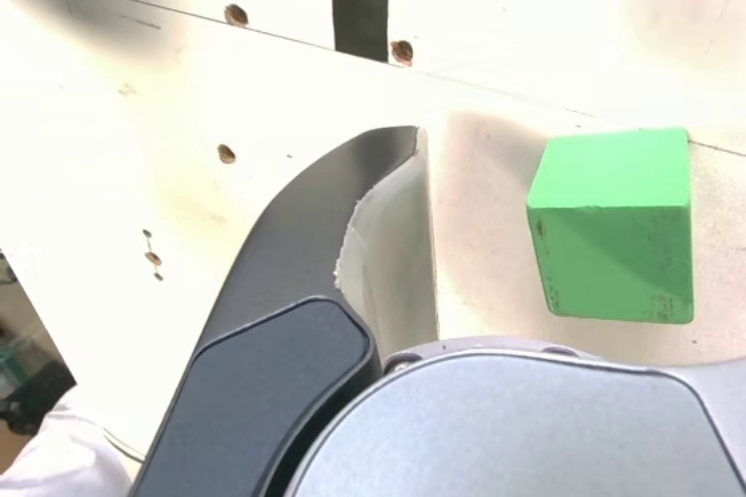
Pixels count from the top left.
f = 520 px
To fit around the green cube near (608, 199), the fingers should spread 4 centimeters.
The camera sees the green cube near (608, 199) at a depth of 13 centimeters.
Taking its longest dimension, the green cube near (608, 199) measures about 5 centimeters.
